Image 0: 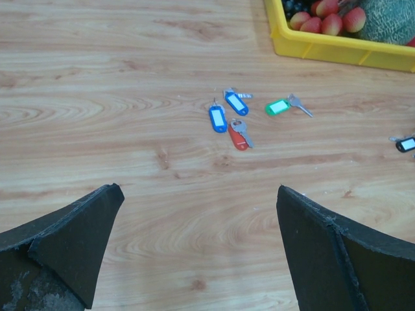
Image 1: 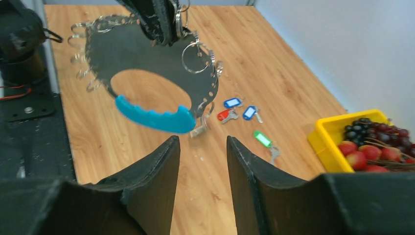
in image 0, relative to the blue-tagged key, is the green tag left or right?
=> right
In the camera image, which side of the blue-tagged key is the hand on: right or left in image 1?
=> left
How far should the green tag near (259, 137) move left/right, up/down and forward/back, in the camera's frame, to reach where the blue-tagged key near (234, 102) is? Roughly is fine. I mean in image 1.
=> 0.05m left, 0.08m up and 0.04m forward
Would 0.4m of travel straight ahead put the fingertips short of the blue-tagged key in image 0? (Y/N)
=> N
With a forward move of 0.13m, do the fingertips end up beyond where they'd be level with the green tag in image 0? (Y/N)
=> N
